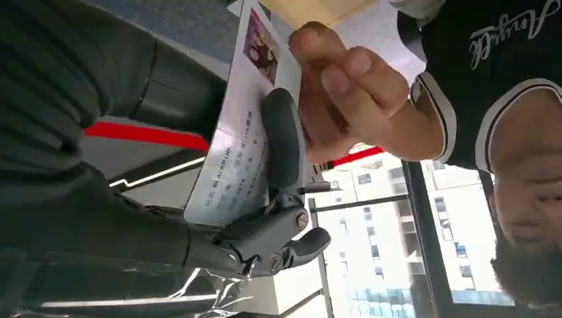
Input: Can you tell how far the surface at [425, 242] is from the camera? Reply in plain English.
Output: About 294 cm.
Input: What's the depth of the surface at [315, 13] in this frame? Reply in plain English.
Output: Roughly 52 cm.
